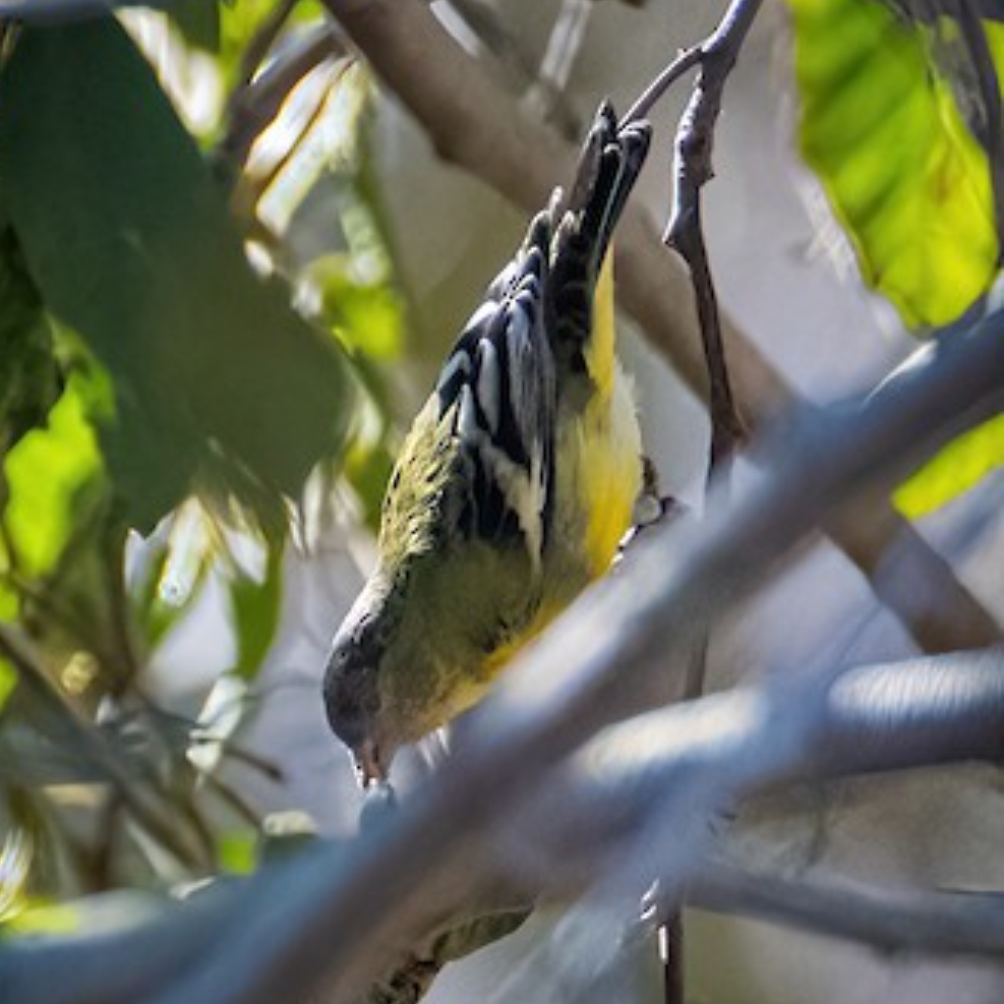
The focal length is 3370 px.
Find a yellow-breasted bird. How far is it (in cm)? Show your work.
Pixel: (502, 477)
Endpoints: (367, 782), (642, 123)
Apparent size = sqrt((642 - 367)^2 + (782 - 123)^2) = 714 px
Physical size ≈ 11.5 cm
Distance from the camera = focal length * physical size / apparent size = 3370 * 11.5 / 714 = 54.3 cm
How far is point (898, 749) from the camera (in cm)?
28.4
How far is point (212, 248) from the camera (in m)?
0.409
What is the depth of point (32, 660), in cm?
47.5
